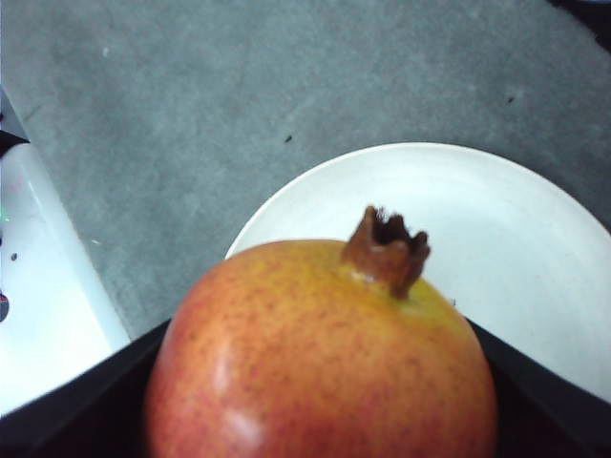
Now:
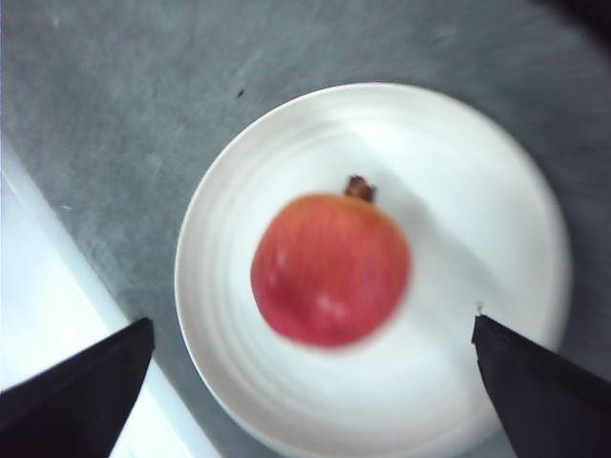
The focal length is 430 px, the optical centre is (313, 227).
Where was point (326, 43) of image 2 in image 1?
[384, 94]
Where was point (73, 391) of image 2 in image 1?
on the gripper
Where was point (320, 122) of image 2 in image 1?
[373, 179]
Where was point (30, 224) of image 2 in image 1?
[56, 256]
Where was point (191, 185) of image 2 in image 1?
[227, 231]
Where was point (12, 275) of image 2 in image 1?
[33, 307]
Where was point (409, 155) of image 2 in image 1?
[471, 223]
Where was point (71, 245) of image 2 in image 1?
[96, 282]
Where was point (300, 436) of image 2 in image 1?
out of view
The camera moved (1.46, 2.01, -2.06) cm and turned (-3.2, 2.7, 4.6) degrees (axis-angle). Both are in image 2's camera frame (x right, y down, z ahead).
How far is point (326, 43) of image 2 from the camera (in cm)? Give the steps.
Match in image 1: (384, 94)
Lens distortion: small
With the camera's turn undone = (384, 94) rotated by (3.2, -2.7, -4.6) degrees = (353, 64)
Shift in x = 353 - 326 = 27 px
Pixels from centre = 353 - 313 = 40 px
Depth = (focal length * move right - pixels from centre * move ahead) / shift = (430 * 1.46 - 40 * (-2.06)) / 27 = (627.8 - (-82.4)) / 27 = 710.2 / 27 = 26.3 cm
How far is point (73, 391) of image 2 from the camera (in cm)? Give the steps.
Match in image 1: it moves with the camera, so can't triangulate
Depth by eye: about 8.4 cm
